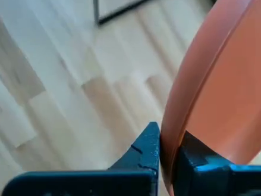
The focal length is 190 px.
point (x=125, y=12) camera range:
31.5 cm
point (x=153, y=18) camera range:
32.3 cm
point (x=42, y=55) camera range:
29.4 cm
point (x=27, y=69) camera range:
29.0 cm
